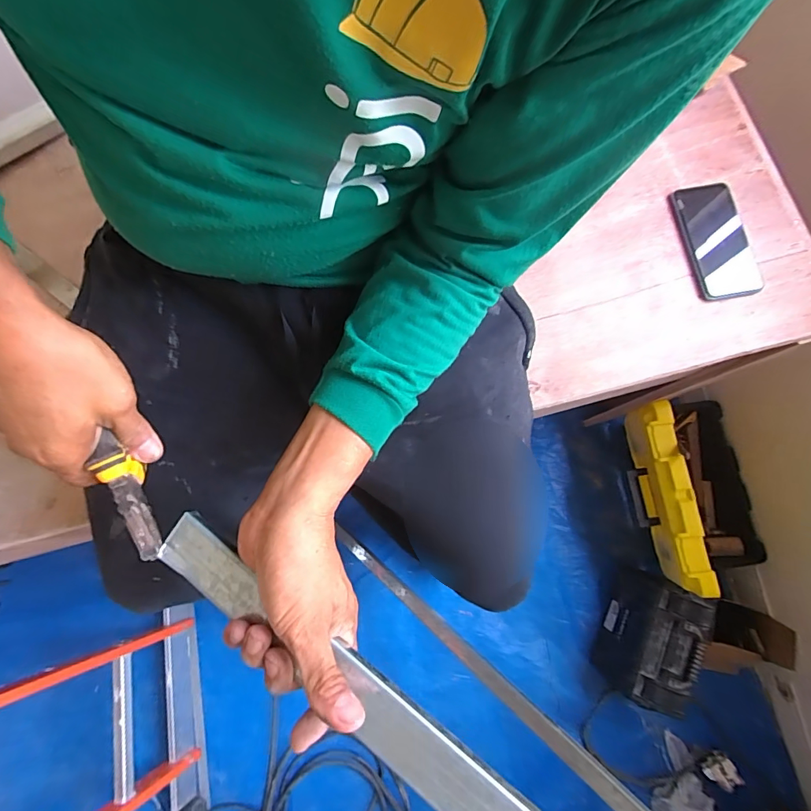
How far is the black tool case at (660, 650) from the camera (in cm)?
100.2
